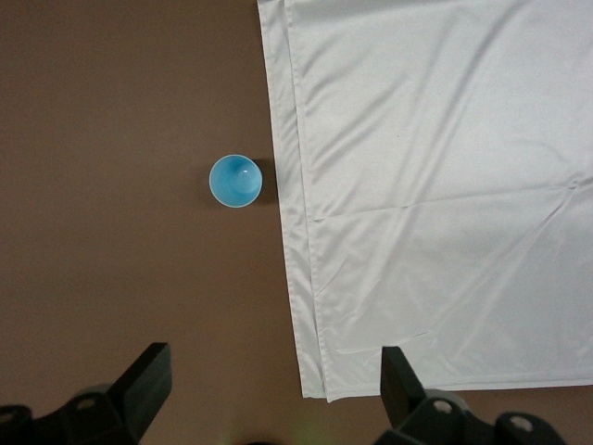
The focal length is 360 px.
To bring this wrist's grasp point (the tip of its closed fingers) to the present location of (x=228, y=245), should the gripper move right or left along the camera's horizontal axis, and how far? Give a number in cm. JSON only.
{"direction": "left", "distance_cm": 11.3}

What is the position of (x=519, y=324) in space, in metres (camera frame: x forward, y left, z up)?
(0.630, -0.389, -0.174)

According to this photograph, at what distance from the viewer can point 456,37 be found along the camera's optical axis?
1.794ft

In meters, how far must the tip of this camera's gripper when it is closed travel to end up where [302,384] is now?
0.551

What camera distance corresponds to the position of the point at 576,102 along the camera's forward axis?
1.832 ft

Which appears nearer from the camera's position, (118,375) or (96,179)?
(96,179)

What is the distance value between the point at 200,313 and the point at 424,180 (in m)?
0.453

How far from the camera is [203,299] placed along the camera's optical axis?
2.106 feet

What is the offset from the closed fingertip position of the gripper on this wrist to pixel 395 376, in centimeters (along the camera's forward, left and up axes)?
(-3.7, -4.4, 0.9)

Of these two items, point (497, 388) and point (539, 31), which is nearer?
point (539, 31)

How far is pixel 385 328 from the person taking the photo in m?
0.639

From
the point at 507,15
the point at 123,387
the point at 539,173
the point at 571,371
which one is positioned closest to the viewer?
the point at 123,387

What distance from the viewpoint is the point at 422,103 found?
0.566m

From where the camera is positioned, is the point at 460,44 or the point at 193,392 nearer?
the point at 460,44

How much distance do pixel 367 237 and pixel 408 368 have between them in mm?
487

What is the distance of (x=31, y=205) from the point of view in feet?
2.026

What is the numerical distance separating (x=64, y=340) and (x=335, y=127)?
0.627 m

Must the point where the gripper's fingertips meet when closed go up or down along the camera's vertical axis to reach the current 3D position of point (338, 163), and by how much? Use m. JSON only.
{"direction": "up", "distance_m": 0.165}

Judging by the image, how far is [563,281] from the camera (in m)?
0.612

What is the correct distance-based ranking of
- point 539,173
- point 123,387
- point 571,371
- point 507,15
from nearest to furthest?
point 123,387, point 507,15, point 539,173, point 571,371

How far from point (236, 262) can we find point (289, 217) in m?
0.123

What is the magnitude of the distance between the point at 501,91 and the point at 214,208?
49.9cm

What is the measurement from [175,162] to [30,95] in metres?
0.258

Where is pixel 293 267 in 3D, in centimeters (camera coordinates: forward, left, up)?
(62.4, 1.1, -7.1)

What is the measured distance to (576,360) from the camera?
25.14 inches

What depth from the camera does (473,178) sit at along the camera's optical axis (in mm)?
585

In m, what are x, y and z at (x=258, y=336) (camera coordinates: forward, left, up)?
(0.652, 0.074, -0.201)
